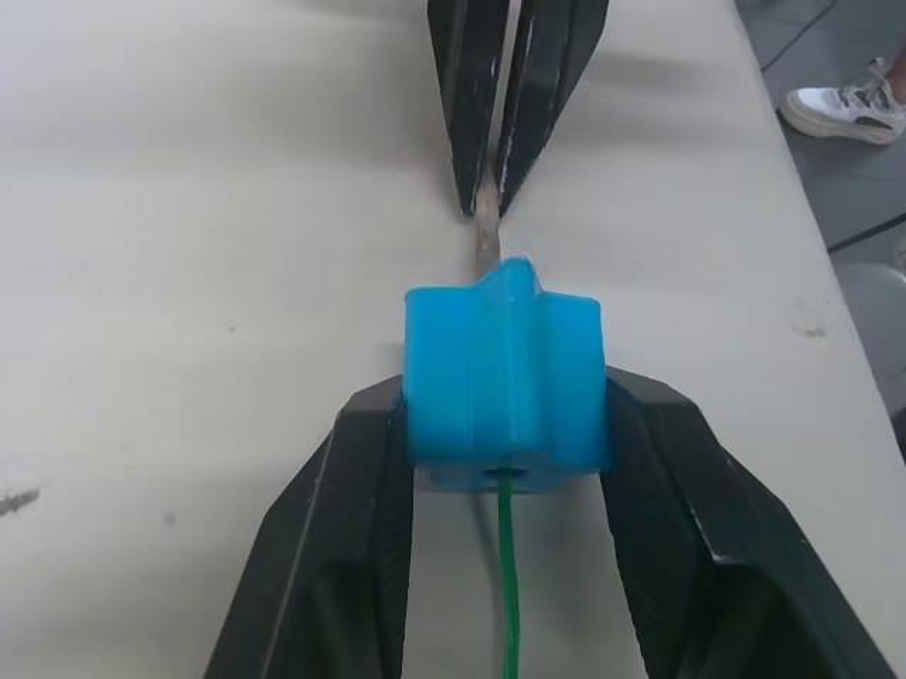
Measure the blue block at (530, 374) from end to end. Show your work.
True size: about 3.0 cm
Edge pixels: (403, 381), (604, 371)
Apparent size = sqrt((604 - 403)^2 + (381 - 371)^2) = 201 px
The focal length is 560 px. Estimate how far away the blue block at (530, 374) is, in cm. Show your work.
Distance = focal length * true size / apparent size = 560 * 3.0 / 201 = 8.4 cm
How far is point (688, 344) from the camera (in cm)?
11.0
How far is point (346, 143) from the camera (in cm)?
12.5
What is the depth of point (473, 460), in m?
0.077
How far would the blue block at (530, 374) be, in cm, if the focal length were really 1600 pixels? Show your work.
Distance = focal length * true size / apparent size = 1600 * 3.0 / 201 = 23.9 cm
